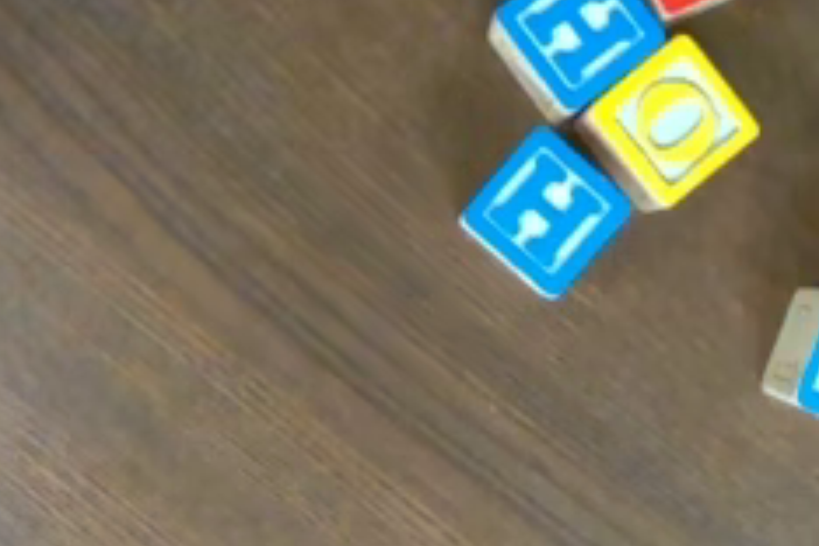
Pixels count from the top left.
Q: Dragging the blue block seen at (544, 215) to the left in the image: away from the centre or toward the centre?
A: toward the centre
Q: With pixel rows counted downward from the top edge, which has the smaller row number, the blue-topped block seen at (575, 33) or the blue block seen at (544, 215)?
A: the blue-topped block
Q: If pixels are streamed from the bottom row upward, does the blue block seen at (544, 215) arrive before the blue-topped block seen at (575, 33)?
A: yes
